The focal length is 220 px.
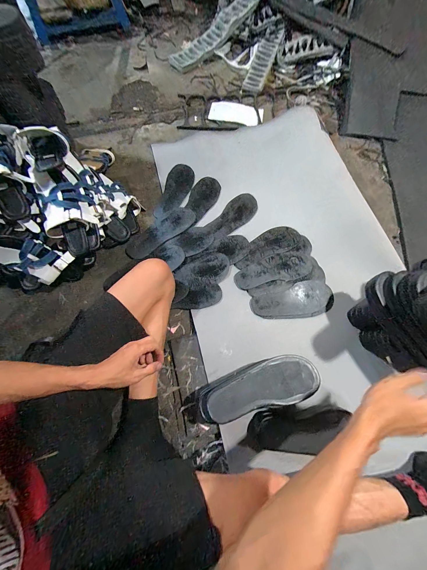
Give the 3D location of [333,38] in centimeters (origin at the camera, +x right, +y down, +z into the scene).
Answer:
(56.9, -116.5, 103.4)

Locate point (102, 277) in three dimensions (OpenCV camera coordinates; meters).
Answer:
(-0.352, -0.024, 0.690)

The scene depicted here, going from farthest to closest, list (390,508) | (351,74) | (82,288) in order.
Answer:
(351,74) > (82,288) > (390,508)

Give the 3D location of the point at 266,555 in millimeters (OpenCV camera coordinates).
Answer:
(60, 306, 247)

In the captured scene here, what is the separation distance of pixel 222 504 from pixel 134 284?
1.564ft

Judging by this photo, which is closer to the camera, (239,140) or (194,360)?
(194,360)

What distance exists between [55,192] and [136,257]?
26.4 centimetres

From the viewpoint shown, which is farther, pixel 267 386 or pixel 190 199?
pixel 190 199

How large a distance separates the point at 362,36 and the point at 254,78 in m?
0.532

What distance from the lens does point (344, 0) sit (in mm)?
1033

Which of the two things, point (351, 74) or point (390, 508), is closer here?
point (390, 508)

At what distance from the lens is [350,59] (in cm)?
102.2

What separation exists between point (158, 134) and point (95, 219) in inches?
22.38

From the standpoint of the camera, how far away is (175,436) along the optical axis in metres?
0.528

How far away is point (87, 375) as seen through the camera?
0.413m

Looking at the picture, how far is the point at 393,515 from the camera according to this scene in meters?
0.428

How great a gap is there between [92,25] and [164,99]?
2.021ft

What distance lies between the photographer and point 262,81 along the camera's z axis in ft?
3.452

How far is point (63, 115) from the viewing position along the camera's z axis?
849 millimetres

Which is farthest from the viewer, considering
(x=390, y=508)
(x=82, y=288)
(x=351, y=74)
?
(x=351, y=74)

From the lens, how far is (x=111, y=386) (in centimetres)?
42.2

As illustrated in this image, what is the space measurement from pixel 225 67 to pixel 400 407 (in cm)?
153.6

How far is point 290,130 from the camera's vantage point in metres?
0.853
